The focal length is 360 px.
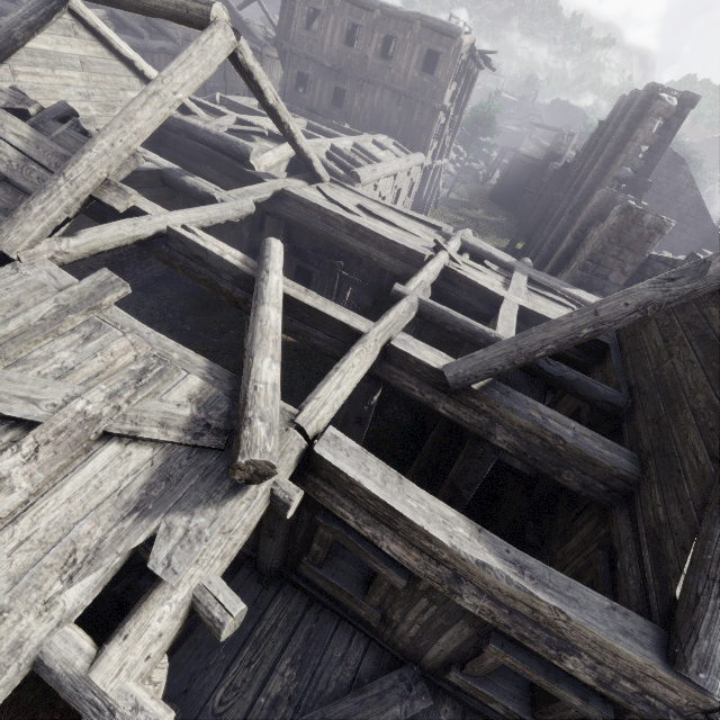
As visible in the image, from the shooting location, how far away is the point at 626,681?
3479 millimetres

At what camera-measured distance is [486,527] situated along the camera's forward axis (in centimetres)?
1039

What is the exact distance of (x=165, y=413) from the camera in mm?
3820

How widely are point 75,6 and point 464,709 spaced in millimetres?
15109

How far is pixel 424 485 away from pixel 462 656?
486 centimetres

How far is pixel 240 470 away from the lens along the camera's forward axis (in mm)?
3314

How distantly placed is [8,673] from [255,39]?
41871 mm

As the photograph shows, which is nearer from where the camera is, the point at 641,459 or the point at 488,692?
the point at 488,692

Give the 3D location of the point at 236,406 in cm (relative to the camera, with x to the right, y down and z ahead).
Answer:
(-139, 53, 406)

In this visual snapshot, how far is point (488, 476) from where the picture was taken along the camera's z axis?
38.3 feet

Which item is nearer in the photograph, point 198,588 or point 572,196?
point 198,588

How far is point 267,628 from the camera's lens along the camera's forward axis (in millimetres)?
5199

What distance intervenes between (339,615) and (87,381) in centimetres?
481

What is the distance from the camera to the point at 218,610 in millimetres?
2975

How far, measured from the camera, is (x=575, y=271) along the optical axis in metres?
11.5

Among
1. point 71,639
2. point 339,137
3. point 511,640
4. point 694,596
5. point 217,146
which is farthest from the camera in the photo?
point 339,137

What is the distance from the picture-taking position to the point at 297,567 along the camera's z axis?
18.1 feet

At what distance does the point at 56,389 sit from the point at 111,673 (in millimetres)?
2633

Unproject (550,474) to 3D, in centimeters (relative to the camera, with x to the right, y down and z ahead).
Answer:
(296, 177, 558)

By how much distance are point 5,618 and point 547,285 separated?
11.3 meters

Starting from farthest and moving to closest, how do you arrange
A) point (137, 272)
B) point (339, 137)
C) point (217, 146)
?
1. point (339, 137)
2. point (137, 272)
3. point (217, 146)

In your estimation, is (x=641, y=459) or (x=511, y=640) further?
(x=641, y=459)

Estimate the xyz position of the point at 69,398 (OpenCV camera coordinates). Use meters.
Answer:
(-2.99, 0.40, 3.70)
